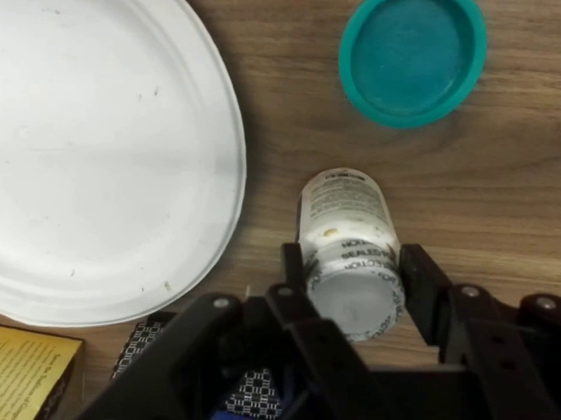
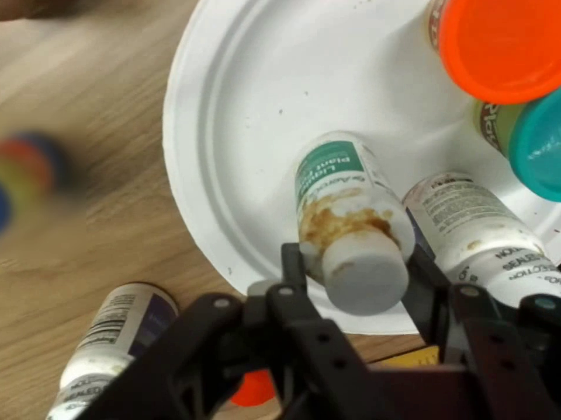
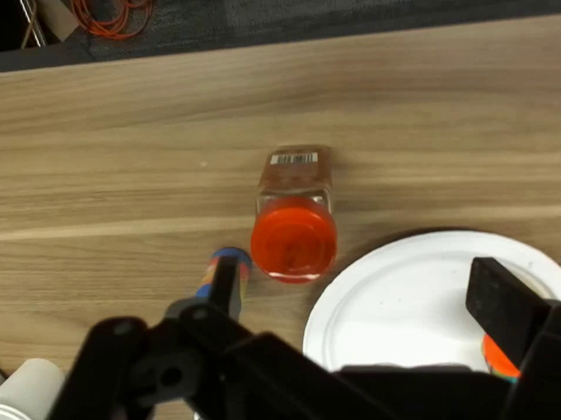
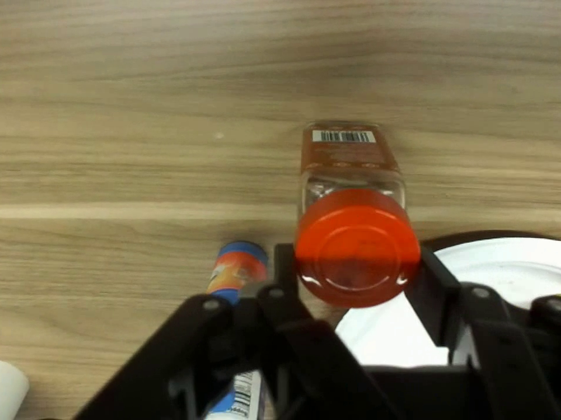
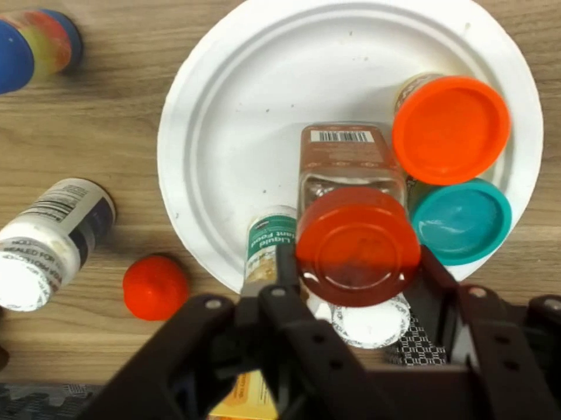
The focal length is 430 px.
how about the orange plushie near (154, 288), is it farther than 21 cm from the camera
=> yes
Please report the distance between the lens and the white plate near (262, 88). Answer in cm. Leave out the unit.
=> 24.2
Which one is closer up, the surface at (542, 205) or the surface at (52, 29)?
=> surface at (52, 29)
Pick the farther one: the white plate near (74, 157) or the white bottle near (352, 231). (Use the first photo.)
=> white plate
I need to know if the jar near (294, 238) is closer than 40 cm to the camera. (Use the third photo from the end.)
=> yes
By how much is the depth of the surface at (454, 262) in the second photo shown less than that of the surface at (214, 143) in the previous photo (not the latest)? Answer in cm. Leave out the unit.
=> 7.7
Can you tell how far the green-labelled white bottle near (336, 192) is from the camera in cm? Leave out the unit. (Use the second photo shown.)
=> 15.7
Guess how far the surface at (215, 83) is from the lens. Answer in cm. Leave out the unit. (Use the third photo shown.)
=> 28.8
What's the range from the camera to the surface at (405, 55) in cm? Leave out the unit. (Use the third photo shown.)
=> 27.0
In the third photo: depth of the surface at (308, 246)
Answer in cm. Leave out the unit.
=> 21.2
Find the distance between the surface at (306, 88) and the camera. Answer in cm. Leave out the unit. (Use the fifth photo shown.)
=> 24.4
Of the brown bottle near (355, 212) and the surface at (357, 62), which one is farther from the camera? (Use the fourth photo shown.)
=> surface at (357, 62)
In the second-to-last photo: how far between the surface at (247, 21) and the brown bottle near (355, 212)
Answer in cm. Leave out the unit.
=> 12.6
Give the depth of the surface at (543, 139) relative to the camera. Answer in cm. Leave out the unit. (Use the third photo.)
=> 28.5
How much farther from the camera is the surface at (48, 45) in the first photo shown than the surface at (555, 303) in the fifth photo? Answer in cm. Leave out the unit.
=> 8.7
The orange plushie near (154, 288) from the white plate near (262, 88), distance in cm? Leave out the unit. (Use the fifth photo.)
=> 14.2
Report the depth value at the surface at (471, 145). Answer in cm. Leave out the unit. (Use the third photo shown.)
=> 29.1
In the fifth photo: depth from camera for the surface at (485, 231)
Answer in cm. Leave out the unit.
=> 22.9
